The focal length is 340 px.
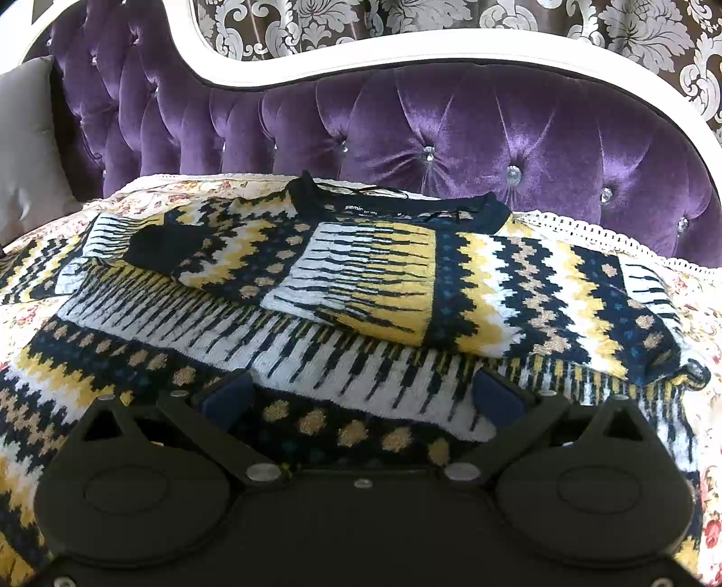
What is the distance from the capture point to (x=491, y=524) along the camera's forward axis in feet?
0.138

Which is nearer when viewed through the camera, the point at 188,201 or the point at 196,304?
the point at 196,304

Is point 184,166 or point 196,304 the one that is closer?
point 196,304

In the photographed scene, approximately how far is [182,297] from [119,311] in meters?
0.045

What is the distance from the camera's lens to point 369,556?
3.8 cm

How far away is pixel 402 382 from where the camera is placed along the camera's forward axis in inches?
5.18

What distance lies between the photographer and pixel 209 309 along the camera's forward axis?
0.553 feet

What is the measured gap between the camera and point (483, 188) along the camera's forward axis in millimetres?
288

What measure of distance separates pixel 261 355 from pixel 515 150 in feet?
0.887

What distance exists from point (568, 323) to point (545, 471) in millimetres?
123

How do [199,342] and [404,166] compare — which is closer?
[199,342]

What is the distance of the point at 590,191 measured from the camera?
24.7 cm

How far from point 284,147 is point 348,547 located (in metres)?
0.399

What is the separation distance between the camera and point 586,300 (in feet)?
0.545

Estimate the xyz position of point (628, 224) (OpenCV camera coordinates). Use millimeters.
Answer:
(251, -68, 242)

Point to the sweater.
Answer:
[384, 289]

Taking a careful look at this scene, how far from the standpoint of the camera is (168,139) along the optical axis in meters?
0.417

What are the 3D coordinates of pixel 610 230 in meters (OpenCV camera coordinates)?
(0.223, -0.059, 0.241)
